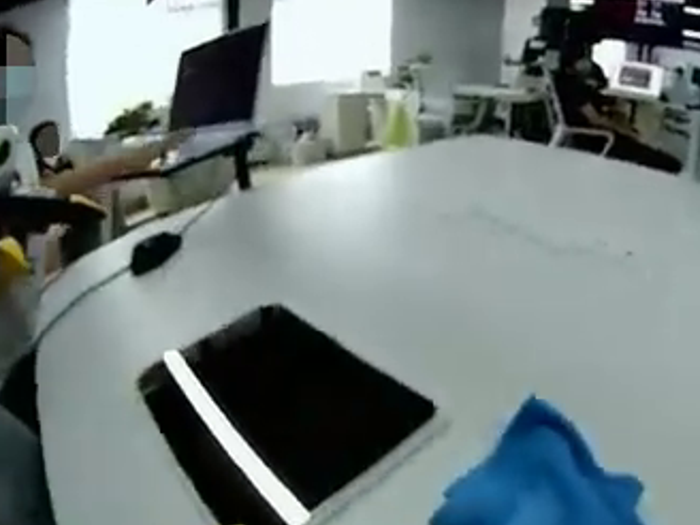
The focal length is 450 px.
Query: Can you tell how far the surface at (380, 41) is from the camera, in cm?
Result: 531.5
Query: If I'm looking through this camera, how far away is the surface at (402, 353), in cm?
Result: 34.7
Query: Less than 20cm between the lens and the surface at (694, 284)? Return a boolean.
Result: false
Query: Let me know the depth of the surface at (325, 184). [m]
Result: 0.875
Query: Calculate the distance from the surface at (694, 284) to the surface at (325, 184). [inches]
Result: 26.2
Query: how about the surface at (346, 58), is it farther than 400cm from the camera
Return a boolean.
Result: true
